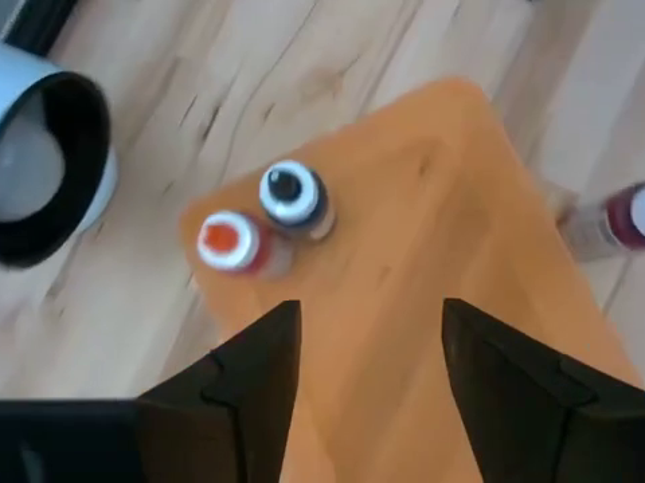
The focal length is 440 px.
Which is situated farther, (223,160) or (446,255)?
(223,160)

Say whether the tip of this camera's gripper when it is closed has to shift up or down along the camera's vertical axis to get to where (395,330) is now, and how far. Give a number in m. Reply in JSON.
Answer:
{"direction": "down", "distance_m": 0.040}

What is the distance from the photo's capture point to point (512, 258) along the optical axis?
289 millimetres

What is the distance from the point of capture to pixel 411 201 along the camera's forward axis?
0.992ft

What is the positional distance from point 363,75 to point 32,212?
0.750 ft

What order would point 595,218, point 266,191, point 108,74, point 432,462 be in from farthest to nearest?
1. point 108,74
2. point 432,462
3. point 595,218
4. point 266,191

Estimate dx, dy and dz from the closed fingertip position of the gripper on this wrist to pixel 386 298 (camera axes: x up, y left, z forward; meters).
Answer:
(-0.019, -0.031, 0.188)

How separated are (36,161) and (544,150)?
31.0 cm

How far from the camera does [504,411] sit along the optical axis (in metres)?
0.07

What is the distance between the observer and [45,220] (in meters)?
0.25

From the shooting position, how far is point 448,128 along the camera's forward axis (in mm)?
304

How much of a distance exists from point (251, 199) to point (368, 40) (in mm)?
146

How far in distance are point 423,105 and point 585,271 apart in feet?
0.52

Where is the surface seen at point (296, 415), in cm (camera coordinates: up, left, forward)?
(-11.8, 1.8, 29.5)

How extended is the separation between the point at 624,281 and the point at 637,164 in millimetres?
80

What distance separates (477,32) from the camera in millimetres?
312

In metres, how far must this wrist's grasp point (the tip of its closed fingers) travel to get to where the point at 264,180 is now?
0.12

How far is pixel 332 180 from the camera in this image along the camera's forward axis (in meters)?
0.31

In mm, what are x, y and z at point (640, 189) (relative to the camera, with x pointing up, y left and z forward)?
(25, -155, 205)

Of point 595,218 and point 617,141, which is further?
point 617,141

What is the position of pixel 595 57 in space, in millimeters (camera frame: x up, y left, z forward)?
(130, -193, 299)

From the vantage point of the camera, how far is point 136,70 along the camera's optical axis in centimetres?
34.1

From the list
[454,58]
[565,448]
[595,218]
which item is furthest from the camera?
[454,58]

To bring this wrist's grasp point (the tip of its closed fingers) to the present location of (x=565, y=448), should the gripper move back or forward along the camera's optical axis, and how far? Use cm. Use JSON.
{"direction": "back", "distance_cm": 5.3}

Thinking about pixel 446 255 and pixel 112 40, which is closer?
pixel 446 255

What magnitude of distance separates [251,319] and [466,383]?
0.769ft

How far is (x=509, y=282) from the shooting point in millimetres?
287
